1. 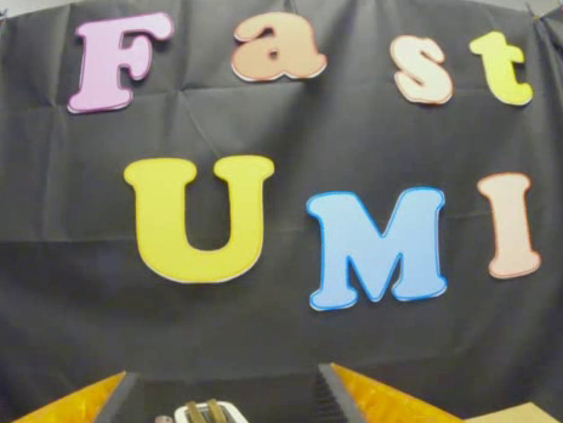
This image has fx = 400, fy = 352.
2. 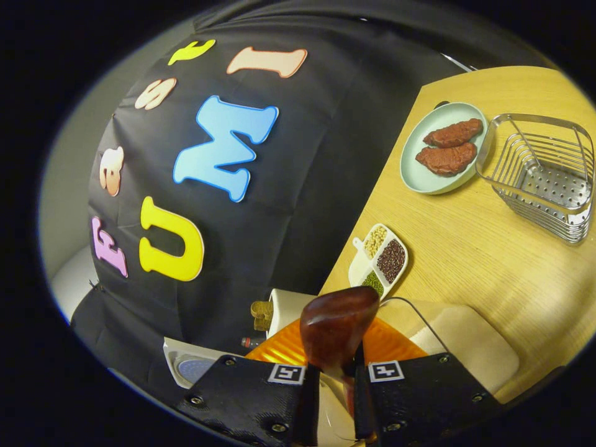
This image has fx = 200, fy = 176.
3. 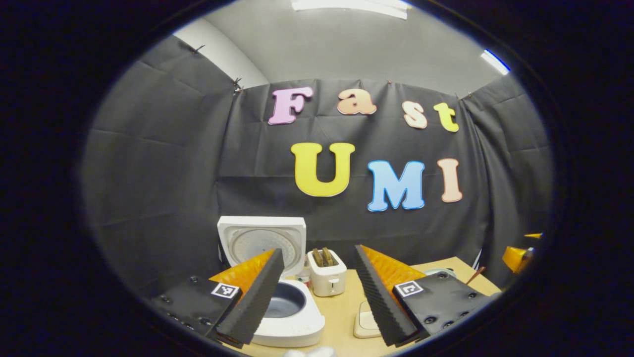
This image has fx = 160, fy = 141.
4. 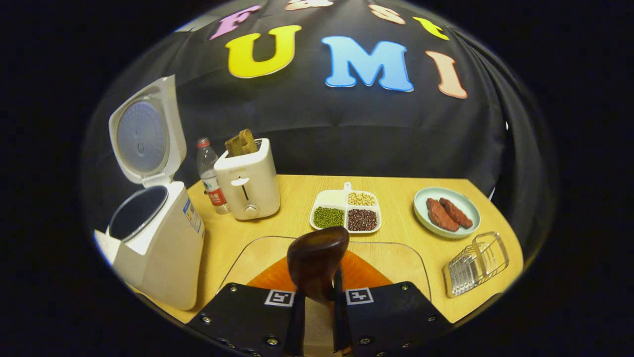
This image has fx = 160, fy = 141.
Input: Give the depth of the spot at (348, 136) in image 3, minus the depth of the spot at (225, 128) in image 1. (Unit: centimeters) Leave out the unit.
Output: 15.2
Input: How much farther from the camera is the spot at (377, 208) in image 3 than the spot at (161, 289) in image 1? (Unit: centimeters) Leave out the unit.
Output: 14.4
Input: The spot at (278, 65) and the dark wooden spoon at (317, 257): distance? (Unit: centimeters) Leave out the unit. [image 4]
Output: 63.5
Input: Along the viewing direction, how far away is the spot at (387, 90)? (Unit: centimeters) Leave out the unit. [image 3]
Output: 87.7
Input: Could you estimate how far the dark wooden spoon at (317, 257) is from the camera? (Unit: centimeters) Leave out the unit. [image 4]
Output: 6.7
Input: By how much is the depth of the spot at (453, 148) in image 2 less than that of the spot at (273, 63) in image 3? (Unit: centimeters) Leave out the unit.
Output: 166.7
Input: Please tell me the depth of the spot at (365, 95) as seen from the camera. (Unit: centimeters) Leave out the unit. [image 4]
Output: 46.6
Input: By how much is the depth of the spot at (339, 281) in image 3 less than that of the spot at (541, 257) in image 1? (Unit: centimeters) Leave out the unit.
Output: 28.8
